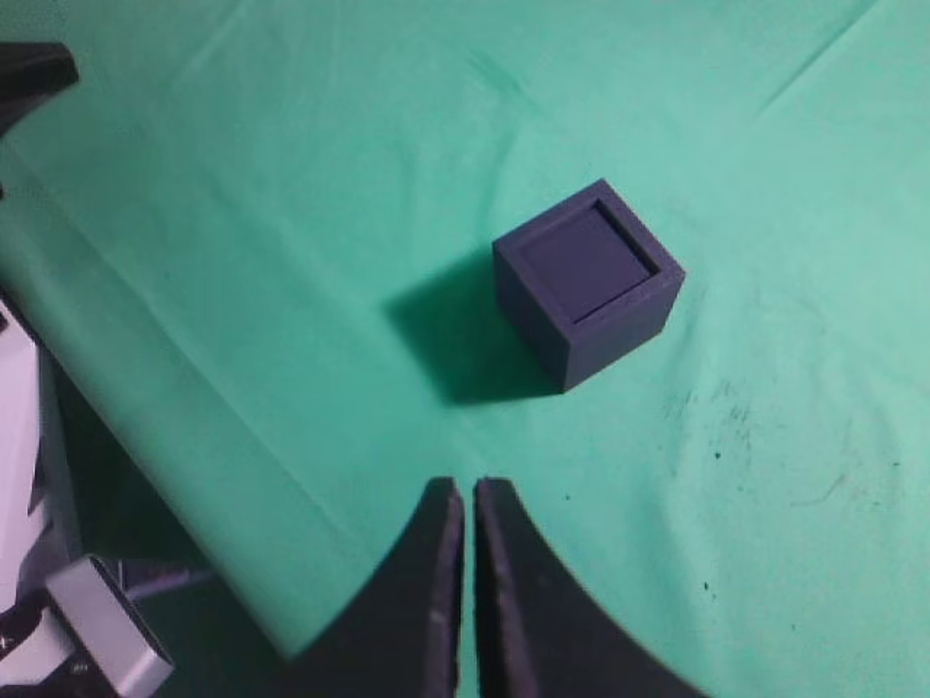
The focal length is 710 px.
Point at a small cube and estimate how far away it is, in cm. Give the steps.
Location: (589, 261)
Edges: (517, 329), (652, 235)
Span in the image = sqrt((652 - 517)^2 + (329 - 235)^2) = 165 px
True span: about 10.6 cm
Distance from the camera = focal length * true span / span in the image = 710 * 10.6 / 165 = 45.6 cm
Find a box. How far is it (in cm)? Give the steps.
Location: (609, 329)
Edges: (515, 326), (655, 237)
Span in the image = sqrt((655 - 515)^2 + (326 - 237)^2) = 166 px
True span: about 10.6 cm
Distance from the camera = focal length * true span / span in the image = 710 * 10.6 / 166 = 45.3 cm
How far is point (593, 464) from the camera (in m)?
0.45
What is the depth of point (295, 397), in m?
0.49
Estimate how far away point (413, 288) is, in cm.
51.9
